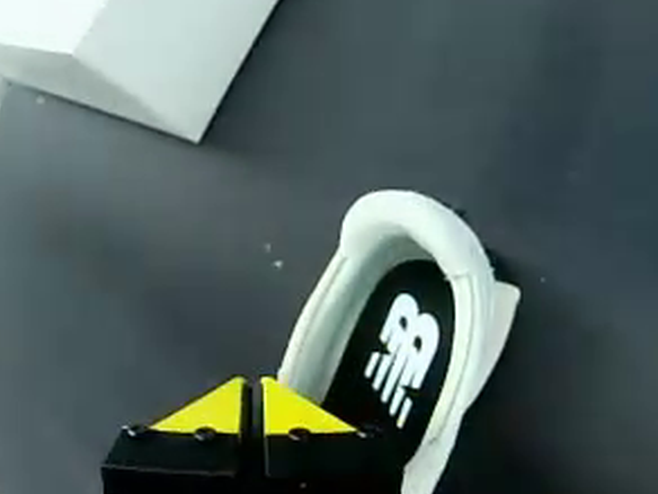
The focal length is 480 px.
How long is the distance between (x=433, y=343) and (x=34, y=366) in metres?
0.356

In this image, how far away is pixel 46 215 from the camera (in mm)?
416

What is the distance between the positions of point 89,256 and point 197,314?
134 mm

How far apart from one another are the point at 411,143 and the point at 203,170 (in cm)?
15.9

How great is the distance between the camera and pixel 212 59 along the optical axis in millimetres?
340

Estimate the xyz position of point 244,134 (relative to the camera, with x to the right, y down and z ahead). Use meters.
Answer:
(-0.063, -0.085, 0.351)

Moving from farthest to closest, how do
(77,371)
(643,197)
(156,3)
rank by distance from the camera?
(77,371)
(156,3)
(643,197)

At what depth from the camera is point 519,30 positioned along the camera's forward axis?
0.964ft

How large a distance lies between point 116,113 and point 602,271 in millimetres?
413

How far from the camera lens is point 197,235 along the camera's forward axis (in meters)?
0.341

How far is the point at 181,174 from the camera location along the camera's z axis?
36.3cm

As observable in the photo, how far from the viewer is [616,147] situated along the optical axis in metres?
0.252

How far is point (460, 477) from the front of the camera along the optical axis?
9.36 inches

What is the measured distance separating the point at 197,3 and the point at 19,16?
15.3cm

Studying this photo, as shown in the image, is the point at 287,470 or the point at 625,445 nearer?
the point at 287,470

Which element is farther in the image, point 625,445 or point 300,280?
point 300,280

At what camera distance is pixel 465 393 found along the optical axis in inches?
6.98

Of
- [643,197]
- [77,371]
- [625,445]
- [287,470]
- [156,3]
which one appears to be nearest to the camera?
[287,470]

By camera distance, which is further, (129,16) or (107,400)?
(107,400)

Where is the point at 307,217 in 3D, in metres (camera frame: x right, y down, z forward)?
(-0.014, -0.019, 0.314)

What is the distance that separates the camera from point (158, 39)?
0.286m

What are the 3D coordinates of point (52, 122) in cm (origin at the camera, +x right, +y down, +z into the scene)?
(-30.6, -13.7, 45.7)

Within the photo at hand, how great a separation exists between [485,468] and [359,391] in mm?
91
